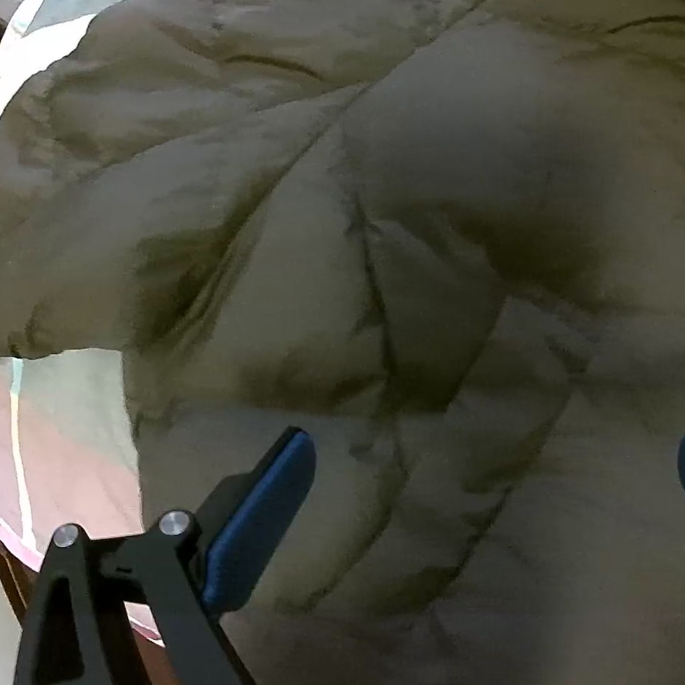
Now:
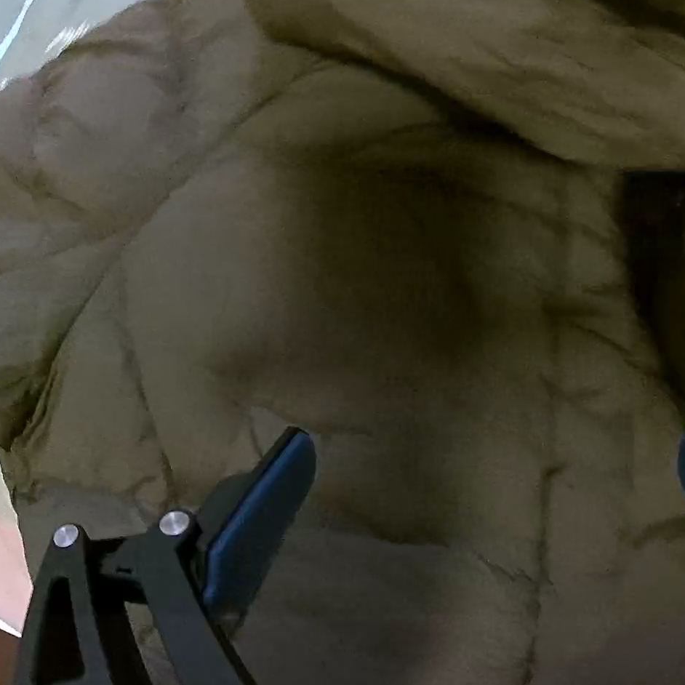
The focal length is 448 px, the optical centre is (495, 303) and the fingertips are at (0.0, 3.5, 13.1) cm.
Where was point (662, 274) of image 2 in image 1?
out of view
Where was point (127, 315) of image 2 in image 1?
[357, 173]
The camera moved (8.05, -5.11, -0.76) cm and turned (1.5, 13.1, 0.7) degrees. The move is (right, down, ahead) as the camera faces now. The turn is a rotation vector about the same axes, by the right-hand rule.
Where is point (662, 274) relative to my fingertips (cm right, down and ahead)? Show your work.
Same point in image 1: out of view, so can't triangulate
Depth ≈ 24.6 cm
Right of the camera ≈ 9.7 cm
Down from the camera ≈ -1.7 cm
Offset = (right, down, depth) - fingertips = (9.7, -1.7, 24.6) - (0.0, 3.5, 13.1) = (9.7, -5.2, 11.5) cm
If I closed now, would that point be between the fingertips? no
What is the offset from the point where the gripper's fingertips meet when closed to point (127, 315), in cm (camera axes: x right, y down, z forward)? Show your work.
Same point in image 1: (357, 173)
Lens distortion: too large to triangulate
Depth ≈ 15.6 cm
Right of the camera ≈ -17.1 cm
Down from the camera ≈ 0.6 cm
Offset = (right, down, depth) - fingertips = (-17.1, 0.6, 15.6) - (0.0, 3.5, 13.1) = (-17.1, -2.9, 2.5) cm
If I closed now, would that point be between the fingertips? no
